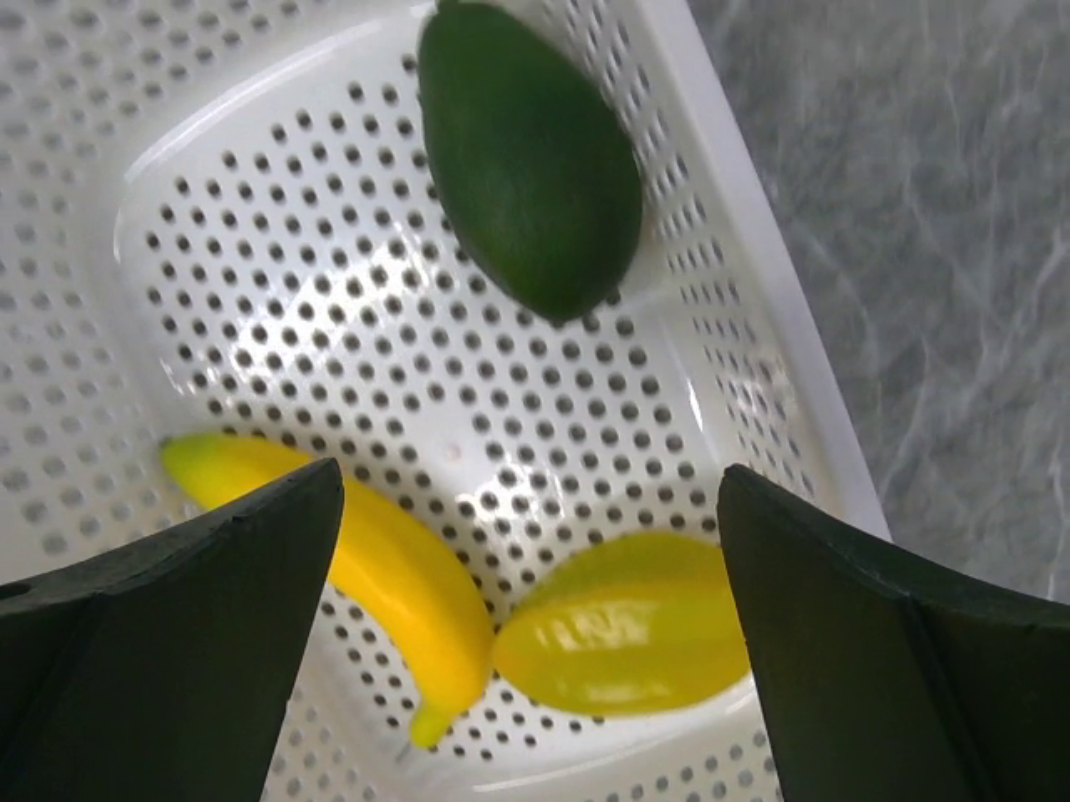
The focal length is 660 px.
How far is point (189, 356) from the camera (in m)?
0.26
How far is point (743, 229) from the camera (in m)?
0.15
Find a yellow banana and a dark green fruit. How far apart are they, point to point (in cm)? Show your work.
Yellow banana: at (361, 558), depth ≈ 22.9 cm
Dark green fruit: at (534, 159), depth ≈ 18.0 cm
Gap in the image plane ≈ 13.6 cm
Depth gap = 22.9 − 18.0 = 4.9 cm
Distance = √(gap in the image plane² + depth gap²) = √(13.6² + 4.9²) = 14.5 cm
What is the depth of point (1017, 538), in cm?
25.1
